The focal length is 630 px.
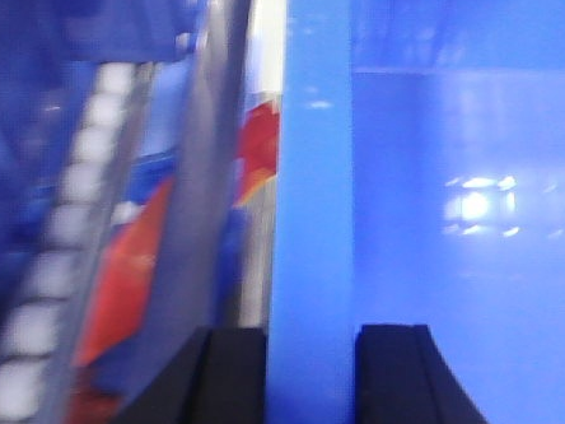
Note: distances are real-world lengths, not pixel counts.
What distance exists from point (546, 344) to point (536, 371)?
1.3 centimetres

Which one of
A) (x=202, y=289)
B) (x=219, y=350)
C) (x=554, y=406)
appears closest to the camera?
(x=219, y=350)

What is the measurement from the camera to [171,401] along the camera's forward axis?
8.8 cm

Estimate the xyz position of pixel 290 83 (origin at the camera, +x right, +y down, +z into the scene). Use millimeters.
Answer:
(2, -30, 143)

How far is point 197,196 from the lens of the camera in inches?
15.98

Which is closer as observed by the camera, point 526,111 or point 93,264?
point 526,111

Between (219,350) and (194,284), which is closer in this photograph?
(219,350)

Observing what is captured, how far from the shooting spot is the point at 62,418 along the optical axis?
36.0 centimetres

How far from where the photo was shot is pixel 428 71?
0.327m

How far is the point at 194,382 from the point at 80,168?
406 mm

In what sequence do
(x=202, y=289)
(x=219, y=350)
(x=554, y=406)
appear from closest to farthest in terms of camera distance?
(x=219, y=350), (x=554, y=406), (x=202, y=289)

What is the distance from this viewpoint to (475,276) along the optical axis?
285 millimetres

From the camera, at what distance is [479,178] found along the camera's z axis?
0.997ft

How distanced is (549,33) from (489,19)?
3.0cm

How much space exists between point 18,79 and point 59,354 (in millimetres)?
168

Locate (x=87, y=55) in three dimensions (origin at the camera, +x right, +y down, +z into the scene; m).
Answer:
(-0.152, -0.123, 0.492)

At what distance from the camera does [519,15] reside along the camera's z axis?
293 mm

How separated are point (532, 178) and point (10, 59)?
0.302 meters

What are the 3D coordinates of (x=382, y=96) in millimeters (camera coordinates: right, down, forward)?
(54, -62, 332)

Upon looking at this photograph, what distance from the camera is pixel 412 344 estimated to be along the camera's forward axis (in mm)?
103

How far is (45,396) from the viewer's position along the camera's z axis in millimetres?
368

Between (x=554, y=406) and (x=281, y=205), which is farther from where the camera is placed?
(x=554, y=406)

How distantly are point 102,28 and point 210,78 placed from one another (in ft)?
0.291
